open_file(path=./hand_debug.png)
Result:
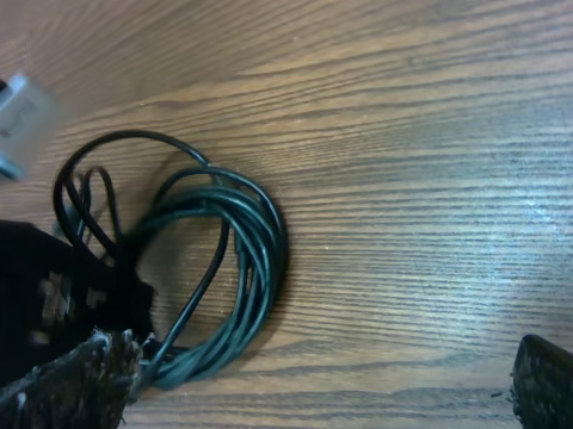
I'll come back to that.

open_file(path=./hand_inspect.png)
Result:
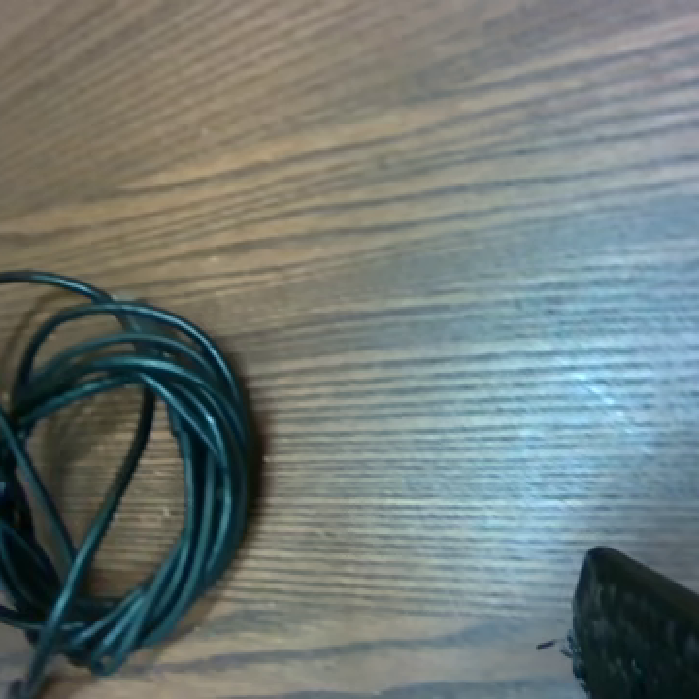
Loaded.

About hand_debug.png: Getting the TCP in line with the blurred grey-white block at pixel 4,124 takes 13.3cm to the left and 3.9cm up.
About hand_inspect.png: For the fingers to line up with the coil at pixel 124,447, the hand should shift 5.6cm to the left.
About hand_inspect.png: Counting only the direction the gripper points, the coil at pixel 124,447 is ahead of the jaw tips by 12.6cm.
